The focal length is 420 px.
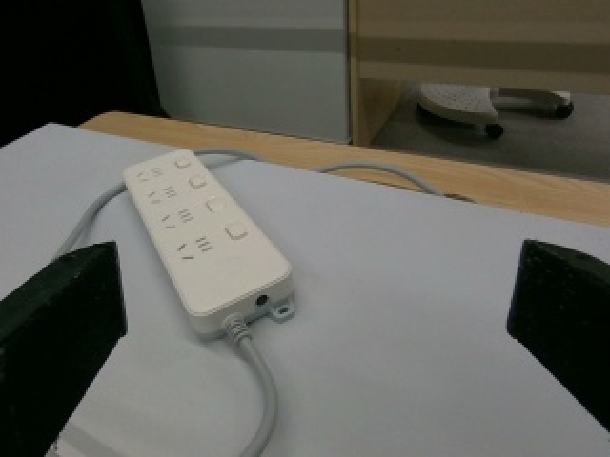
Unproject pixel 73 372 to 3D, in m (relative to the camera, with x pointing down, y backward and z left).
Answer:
(0.026, -0.071, 0.041)

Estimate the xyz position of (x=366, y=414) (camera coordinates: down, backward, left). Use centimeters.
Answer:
(9.5, -21.3, -3.1)

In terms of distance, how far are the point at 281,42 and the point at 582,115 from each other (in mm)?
1276

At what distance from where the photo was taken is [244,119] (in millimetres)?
1716

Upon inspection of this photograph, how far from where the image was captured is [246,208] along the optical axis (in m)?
0.367

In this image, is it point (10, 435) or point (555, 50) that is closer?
point (10, 435)

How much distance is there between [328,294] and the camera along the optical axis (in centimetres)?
28.1

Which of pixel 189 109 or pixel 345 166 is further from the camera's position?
pixel 189 109

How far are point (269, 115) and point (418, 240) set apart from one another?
1.440 m

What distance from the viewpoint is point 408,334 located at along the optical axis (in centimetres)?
25.1

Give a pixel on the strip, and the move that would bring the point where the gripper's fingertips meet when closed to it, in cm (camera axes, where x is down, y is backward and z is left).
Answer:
(204,237), offset (0.0, -17.9, 7.3)

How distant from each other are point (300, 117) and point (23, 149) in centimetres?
119.7

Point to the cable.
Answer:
(269, 404)

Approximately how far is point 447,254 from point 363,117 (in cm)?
135.5

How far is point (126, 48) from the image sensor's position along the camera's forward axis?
1280mm

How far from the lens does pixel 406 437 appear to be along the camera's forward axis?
203 millimetres

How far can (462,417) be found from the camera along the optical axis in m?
0.209

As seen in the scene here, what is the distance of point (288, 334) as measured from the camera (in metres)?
0.257
